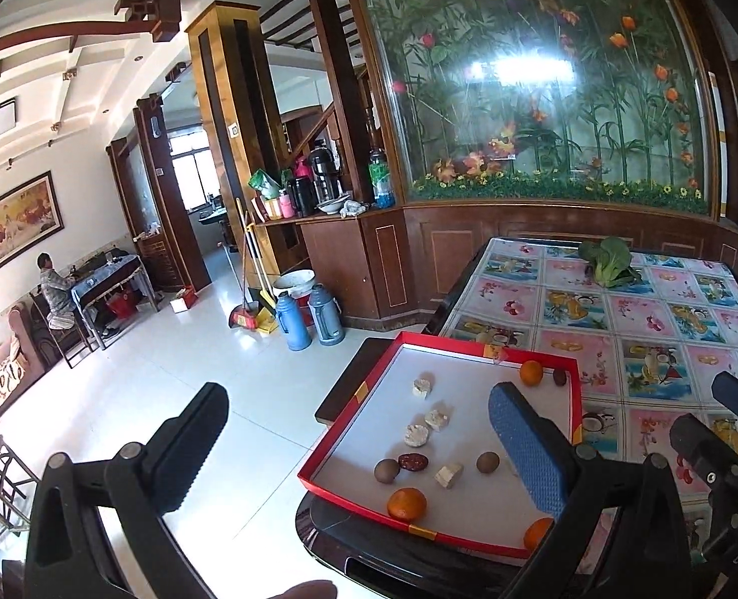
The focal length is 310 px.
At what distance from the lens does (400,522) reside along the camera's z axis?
8.12 inches

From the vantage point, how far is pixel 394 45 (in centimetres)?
118.9

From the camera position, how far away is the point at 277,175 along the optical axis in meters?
1.997

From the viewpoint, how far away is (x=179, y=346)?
2148 mm

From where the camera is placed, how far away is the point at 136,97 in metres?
2.117

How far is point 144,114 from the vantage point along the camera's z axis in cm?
225.3

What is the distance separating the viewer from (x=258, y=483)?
1.040 m

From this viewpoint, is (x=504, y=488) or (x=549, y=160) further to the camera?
(x=549, y=160)

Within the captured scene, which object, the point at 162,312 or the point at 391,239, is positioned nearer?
the point at 391,239

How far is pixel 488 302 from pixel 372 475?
383 millimetres

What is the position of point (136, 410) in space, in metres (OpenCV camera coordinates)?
(-1.501, 0.729, 1.484)

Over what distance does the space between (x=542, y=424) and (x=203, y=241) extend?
459.6cm

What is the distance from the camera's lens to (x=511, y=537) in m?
0.186

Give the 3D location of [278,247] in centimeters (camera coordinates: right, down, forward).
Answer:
(-63.8, -36.5, 209.1)

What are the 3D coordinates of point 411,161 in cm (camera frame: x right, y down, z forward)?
(22.5, -72.4, 149.5)

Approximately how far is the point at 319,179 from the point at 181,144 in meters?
4.038

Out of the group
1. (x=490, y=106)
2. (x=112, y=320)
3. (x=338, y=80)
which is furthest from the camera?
(x=112, y=320)

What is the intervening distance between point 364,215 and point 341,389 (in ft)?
3.291

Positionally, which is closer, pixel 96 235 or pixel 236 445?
pixel 236 445

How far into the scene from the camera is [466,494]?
238 millimetres

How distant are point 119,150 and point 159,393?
12.356 ft

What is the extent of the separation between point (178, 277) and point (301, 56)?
11.513 ft

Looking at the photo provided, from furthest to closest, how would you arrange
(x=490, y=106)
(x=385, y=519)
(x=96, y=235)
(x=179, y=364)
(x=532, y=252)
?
1. (x=96, y=235)
2. (x=179, y=364)
3. (x=490, y=106)
4. (x=532, y=252)
5. (x=385, y=519)
